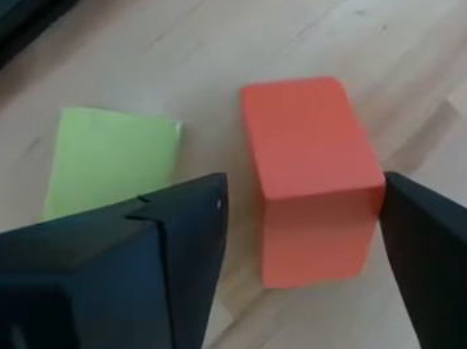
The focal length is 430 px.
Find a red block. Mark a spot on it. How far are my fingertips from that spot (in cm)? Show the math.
Where the fingertips would meet: pixel (305, 194), depth ≈ 11.0 cm
Red block: pixel (318, 167), depth ≈ 10.4 cm
Ahead = object depth − fingertip depth = 10.4 − 11.0 = -0.6 cm
Right of the fingertips ≈ 0.3 cm
Down from the fingertips ≈ -0.7 cm
Straight-line distance = √(ahead² + right² + down²) = √((-0.6)² + 0.3² + (-0.7)²) = 1.0 cm
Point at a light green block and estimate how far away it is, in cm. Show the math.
Pixel: (116, 146)
Edges: (54, 162), (170, 177)
Apparent size = √((170 − 54)² + (177 − 162)²) = 117 px
Real size ≈ 2.7 cm
Depth = focal length × real size / apparent size = 430 × 2.7 / 117 = 9.9 cm
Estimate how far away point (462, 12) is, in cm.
13.1
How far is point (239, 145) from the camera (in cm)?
12.0
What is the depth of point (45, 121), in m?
0.114
